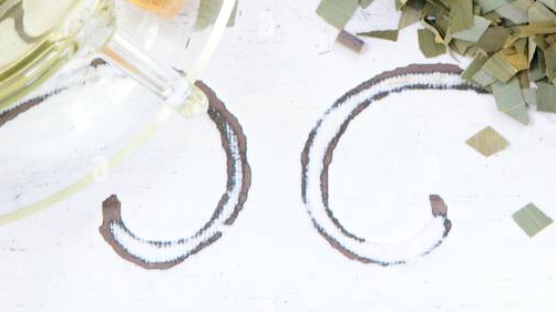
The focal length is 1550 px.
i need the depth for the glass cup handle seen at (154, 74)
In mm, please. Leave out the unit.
300

